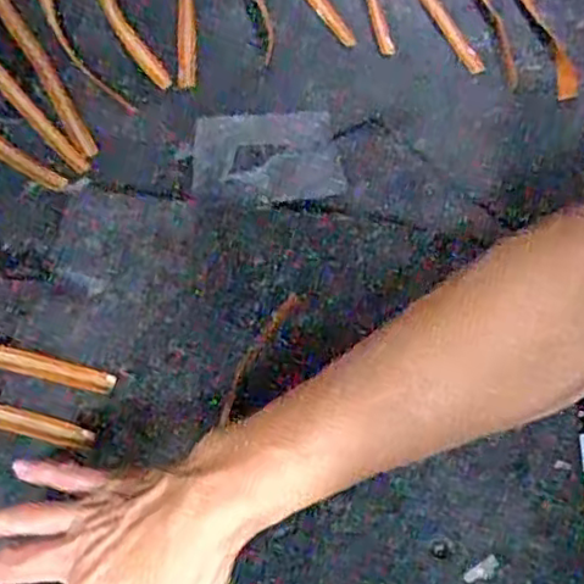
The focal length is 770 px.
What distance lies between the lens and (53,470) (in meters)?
0.460

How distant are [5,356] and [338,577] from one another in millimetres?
291

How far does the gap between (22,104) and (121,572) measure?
49.1 centimetres

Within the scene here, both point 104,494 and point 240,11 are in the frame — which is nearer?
point 104,494

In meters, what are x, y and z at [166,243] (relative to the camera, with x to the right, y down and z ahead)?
(-0.100, -0.039, 0.622)

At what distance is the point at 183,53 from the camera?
2.462ft

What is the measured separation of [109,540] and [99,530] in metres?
0.010

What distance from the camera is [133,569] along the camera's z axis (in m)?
0.399

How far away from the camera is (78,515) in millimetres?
434

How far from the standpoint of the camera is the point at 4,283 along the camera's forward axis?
2.114 ft

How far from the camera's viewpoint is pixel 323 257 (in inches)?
24.19

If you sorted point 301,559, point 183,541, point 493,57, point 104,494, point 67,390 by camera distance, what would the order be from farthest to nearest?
point 493,57 > point 67,390 > point 301,559 > point 104,494 > point 183,541

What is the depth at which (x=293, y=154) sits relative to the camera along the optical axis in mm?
678

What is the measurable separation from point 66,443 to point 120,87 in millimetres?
375

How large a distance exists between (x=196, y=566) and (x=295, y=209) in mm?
323

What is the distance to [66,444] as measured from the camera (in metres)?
0.549

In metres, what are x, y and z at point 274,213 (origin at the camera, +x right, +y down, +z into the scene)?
(-0.013, -0.064, 0.627)

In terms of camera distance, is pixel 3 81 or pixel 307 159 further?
pixel 3 81

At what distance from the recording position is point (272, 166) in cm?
67.5

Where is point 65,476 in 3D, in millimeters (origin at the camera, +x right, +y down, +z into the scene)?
(-130, 106, 454)

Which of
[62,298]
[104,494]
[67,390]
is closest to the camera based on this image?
[104,494]

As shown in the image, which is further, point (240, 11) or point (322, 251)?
point (240, 11)

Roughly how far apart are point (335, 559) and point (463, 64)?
0.471 metres
